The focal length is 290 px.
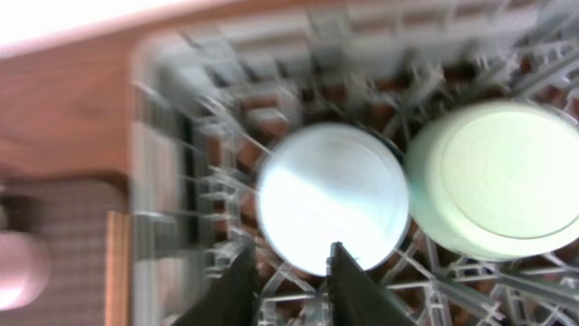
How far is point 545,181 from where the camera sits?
0.575ft

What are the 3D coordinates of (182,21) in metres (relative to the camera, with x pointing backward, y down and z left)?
(-0.341, -0.164, 0.122)

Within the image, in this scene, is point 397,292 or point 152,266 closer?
point 152,266

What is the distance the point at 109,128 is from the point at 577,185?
0.403m

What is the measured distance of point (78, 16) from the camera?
1.100 feet

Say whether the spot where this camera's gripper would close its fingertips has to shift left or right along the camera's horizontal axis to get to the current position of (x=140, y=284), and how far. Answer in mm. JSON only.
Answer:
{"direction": "left", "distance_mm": 97}

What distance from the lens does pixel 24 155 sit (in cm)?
33.1

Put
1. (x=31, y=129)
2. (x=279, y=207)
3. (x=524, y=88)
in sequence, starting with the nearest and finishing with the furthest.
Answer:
1. (x=279, y=207)
2. (x=524, y=88)
3. (x=31, y=129)

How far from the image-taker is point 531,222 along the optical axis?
17.3 centimetres

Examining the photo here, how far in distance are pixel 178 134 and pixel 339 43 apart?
0.159 meters

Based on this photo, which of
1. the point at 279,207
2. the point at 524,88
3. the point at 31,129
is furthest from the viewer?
the point at 31,129

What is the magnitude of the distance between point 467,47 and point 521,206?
16.0 cm

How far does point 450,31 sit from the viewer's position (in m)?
0.243

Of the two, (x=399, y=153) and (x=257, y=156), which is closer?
(x=399, y=153)

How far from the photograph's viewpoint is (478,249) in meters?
0.188

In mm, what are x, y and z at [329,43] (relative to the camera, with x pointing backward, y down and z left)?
(-243, -98, -36)

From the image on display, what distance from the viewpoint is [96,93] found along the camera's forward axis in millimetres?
335

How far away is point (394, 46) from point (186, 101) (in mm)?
194

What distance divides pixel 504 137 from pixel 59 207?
1.337 ft

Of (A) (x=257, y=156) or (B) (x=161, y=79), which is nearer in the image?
(B) (x=161, y=79)

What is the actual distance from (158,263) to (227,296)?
165 mm

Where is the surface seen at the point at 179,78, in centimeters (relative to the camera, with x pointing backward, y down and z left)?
(-25.8, -7.3, 9.4)

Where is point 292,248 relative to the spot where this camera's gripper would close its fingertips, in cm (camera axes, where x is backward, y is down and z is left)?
(-9.5, 2.1, -0.4)

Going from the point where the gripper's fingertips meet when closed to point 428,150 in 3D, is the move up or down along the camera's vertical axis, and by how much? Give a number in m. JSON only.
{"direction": "up", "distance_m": 0.042}

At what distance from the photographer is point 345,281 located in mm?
68

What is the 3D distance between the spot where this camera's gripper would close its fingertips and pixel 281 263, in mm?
181

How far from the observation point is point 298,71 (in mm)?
285
